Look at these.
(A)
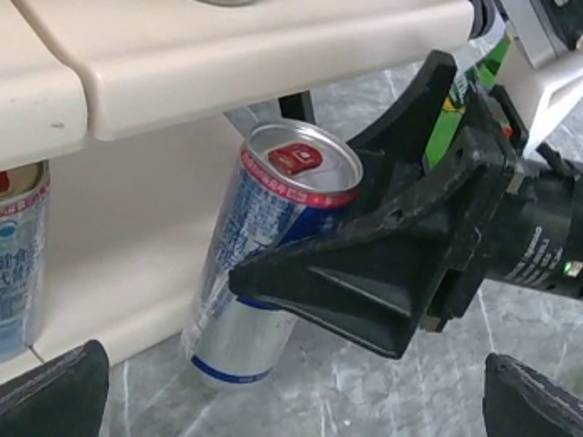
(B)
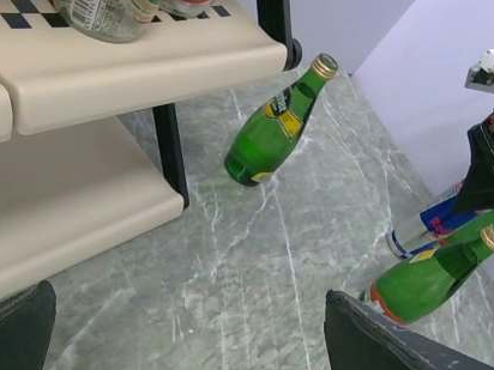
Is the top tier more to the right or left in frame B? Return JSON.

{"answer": "left"}

